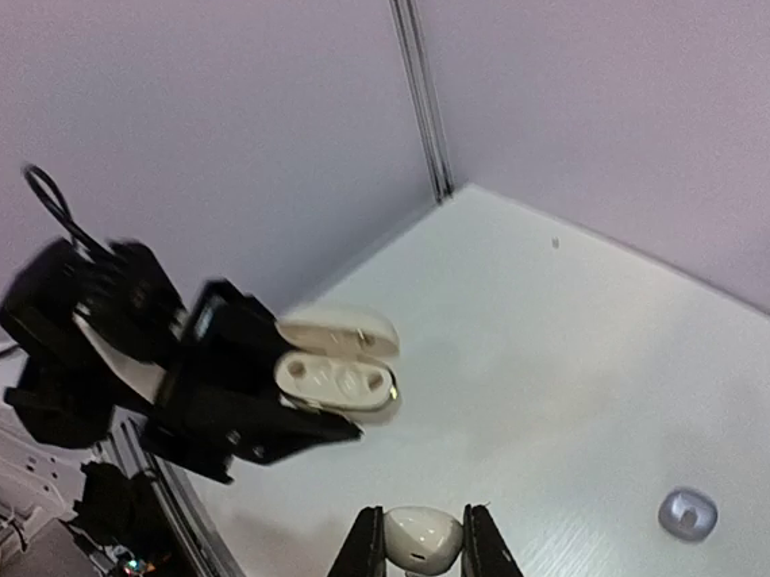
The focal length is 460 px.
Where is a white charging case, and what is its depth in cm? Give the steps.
Location: (335, 372)
Opposite edges: (334, 411), (339, 307)
Size in the image = sqrt((339 - 334)^2 + (411 - 307)^2) = 104 px
Actual size ≈ 4.3 cm
Distance = focal length * actual size / size in the image = 460 * 4.3 / 104 = 19.0 cm
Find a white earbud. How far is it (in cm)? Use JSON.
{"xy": [422, 534], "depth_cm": 9.2}
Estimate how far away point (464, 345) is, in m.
0.61
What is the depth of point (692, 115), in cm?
45.7
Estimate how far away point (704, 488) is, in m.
0.40
